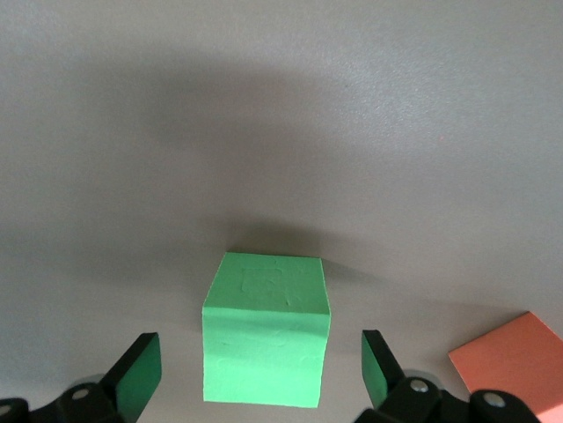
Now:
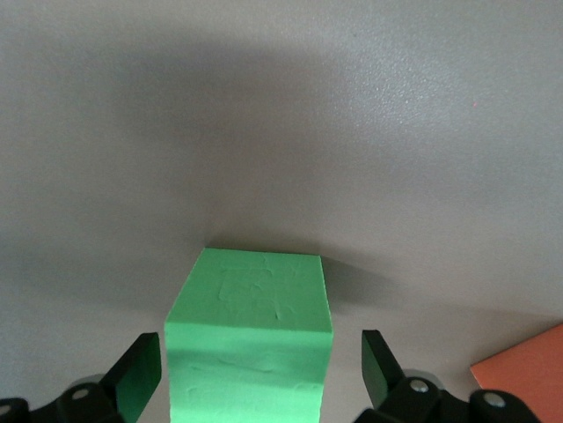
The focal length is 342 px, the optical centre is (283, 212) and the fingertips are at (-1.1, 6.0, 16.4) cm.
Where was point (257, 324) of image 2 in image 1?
[273, 308]
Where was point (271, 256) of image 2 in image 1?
[281, 258]
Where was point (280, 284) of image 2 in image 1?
[289, 279]
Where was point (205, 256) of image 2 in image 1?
[227, 259]
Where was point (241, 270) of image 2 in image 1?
[257, 269]
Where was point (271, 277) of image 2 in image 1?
[281, 274]
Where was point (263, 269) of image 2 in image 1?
[275, 268]
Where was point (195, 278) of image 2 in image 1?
[222, 275]
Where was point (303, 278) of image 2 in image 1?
[307, 276]
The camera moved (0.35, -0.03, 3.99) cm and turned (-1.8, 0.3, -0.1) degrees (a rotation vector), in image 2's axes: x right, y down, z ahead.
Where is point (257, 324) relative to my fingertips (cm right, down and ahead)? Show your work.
Match in image 1: (273, 308)
Lens distortion: small
Corrected for the turn = (273, 308) rotated by (1.8, -0.3, 0.1) degrees = (271, 297)
Parallax in y = 297 - 324 = -27 px
Pixels from centre = 297 - 212 = 85 px
Depth = (focal length * move down - pixels from centre * move ahead) / parallax = (342 * (-0.03) - 85 * 3.99) / (-27) = (-10.26 - 339.15) / (-27) = -349.41 / (-27) = 12.9 cm
Right of the camera = (x - centre x) * depth / focal length = (257 - 283) * 12.9 / 342 = -1.0 cm
Down from the camera = (y - centre y) * depth / focal length = (324 - 212) * 12.9 / 342 = 4.2 cm
From the fingertips = (right, down, depth) - fingertips = (-1.0, 4.2, 12.9) - (-1.1, 6.0, 16.4) = (0.1, -1.8, -3.5) cm
Between the fingers? no
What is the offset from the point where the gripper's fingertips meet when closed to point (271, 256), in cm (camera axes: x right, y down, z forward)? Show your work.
Match in image 1: (281, 258)
Lens distortion: small
Corrected for the turn = (281, 258) rotated by (1.8, -0.3, 0.1) degrees = (279, 247)
Parallax in y = 247 - 256 = -9 px, too small to triangulate
Estimated depth: about 17.2 cm
Right of the camera = (x - centre x) * depth / focal length = (271 - 283) * 17.2 / 342 = -0.6 cm
Down from the camera = (y - centre y) * depth / focal length = (256 - 212) * 17.2 / 342 = 2.2 cm
From the fingertips = (right, down, depth) - fingertips = (-0.6, 2.2, 17.2) - (-1.1, 6.0, 16.4) = (0.5, -3.8, 0.8) cm
Between the fingers? no
